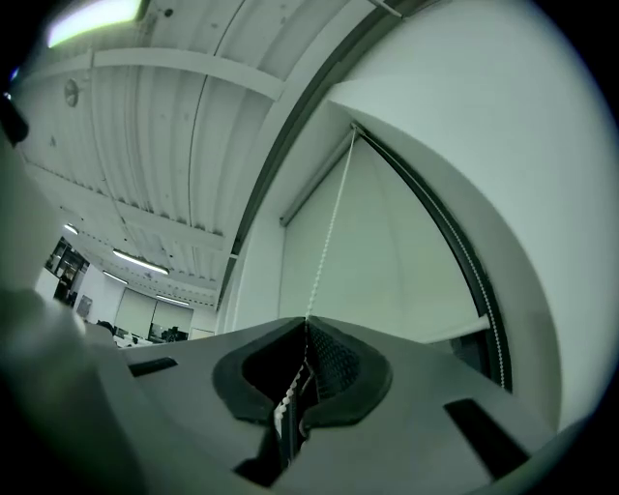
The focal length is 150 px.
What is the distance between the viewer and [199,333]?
433.6cm

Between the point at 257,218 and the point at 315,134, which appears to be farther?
the point at 257,218

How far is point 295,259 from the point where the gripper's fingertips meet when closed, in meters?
0.69

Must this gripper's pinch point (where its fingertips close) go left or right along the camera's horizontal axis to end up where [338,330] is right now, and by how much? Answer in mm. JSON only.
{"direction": "right", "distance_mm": 28}

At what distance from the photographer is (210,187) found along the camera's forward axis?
117.8 cm

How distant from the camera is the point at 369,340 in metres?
0.07

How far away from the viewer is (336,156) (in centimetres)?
67.0

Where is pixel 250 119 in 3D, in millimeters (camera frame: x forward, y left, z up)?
(776, 375, 844)

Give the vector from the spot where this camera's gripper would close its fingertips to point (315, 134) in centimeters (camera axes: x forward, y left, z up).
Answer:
(52.9, -5.8, 60.3)

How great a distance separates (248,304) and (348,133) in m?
0.96

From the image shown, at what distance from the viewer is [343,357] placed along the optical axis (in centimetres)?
6.4

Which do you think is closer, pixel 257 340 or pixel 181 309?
pixel 257 340

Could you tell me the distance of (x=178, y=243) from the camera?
1.83m

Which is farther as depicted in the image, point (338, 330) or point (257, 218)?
point (257, 218)

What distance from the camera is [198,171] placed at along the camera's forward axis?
41.03 inches

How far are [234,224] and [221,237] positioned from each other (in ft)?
1.96

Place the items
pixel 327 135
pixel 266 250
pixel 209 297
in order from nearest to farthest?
pixel 327 135 → pixel 266 250 → pixel 209 297

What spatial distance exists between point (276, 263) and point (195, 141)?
1134mm

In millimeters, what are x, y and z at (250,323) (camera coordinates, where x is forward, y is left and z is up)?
(621, 263, -377)

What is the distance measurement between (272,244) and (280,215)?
0.26 meters

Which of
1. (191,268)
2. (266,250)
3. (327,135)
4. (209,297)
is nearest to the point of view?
(327,135)

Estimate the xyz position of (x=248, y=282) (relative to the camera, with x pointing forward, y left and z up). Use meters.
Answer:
(0.721, 0.299, -0.202)

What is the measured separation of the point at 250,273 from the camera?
754 mm

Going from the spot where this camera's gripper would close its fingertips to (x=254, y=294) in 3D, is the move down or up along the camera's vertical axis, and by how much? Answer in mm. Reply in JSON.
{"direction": "down", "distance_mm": 206}

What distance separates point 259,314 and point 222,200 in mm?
1175

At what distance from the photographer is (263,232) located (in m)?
0.94

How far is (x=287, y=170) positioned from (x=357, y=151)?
40.2 cm
